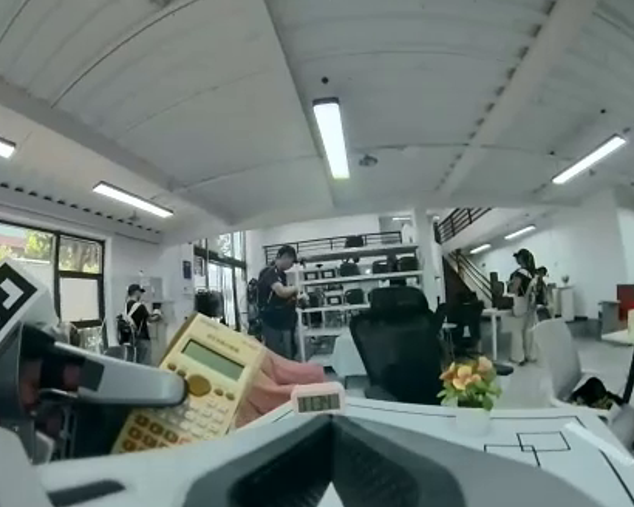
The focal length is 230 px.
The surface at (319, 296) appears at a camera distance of 356 cm.
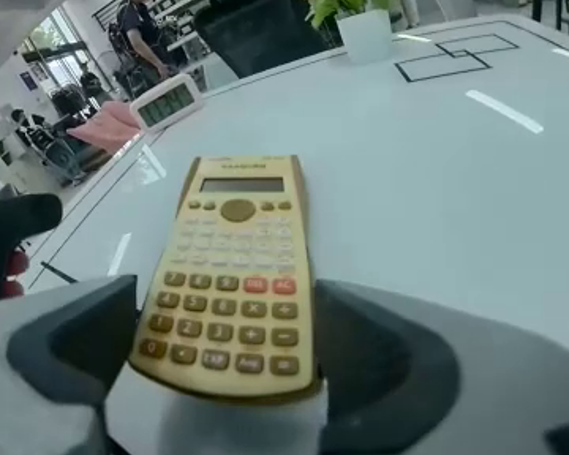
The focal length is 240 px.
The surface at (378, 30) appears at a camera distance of 23 cm.
